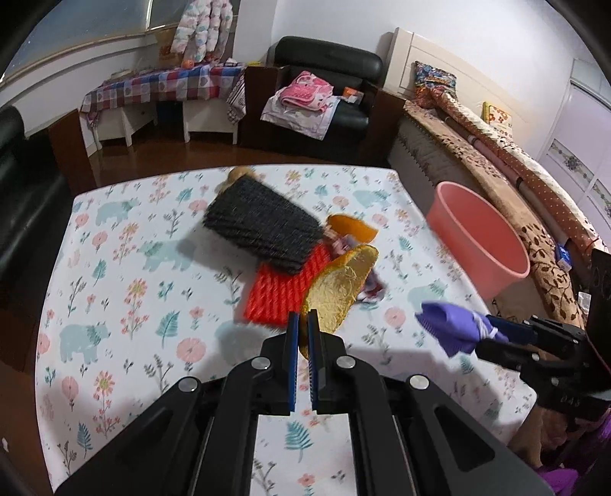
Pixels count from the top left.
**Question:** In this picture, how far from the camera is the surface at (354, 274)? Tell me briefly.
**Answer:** The range from the camera to the surface at (354, 274) is 12.7 cm.

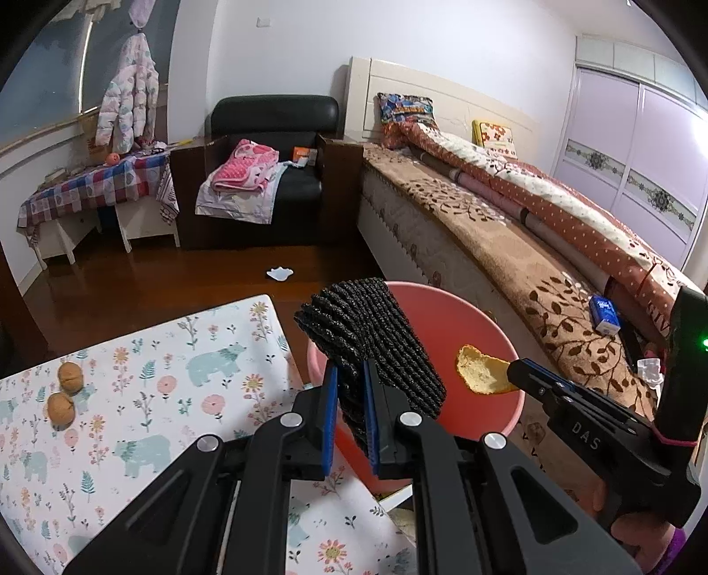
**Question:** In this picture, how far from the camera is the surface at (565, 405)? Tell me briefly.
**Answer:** The range from the camera to the surface at (565, 405) is 9.5 cm.

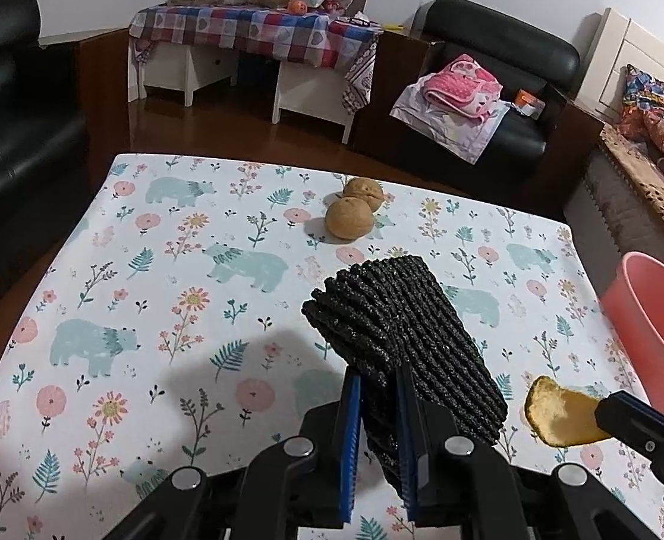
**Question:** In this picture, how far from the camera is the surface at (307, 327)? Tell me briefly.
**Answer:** The range from the camera to the surface at (307, 327) is 23.5 cm.

